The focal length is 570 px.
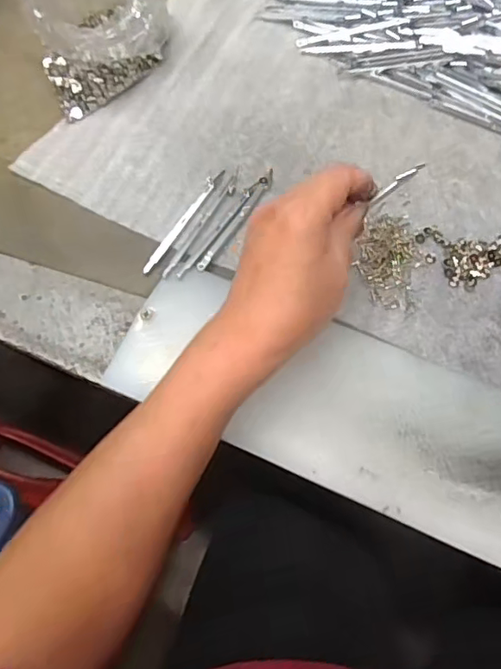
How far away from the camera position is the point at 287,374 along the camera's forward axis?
1.145 feet

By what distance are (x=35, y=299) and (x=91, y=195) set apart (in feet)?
0.271

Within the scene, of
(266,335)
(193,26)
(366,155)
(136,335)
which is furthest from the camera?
(193,26)

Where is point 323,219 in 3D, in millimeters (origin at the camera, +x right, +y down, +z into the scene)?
(37, -58, 281)

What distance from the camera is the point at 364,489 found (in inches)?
12.70

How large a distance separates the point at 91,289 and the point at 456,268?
245 millimetres

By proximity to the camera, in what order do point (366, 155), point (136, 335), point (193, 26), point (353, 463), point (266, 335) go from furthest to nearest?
point (193, 26) > point (366, 155) > point (136, 335) > point (353, 463) > point (266, 335)

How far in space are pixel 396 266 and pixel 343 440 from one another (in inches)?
4.74

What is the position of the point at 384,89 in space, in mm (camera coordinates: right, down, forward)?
(103, -189, 415)

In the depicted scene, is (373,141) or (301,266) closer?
(301,266)

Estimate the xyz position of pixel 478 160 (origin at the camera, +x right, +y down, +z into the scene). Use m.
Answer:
(0.166, -0.127, 0.391)

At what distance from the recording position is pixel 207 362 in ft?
0.918

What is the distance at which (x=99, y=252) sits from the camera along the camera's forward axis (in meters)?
0.397

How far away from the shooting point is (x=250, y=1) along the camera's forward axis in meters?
0.454

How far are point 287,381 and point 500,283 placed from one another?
6.12 inches

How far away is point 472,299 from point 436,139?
0.421 ft

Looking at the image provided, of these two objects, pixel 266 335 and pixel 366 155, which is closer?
pixel 266 335

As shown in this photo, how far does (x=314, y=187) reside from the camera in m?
0.279

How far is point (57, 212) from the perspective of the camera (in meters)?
0.408

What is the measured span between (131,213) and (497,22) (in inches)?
12.18

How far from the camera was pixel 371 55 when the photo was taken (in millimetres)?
419

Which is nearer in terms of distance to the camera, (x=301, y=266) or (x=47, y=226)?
(x=301, y=266)

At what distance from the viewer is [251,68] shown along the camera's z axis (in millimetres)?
432
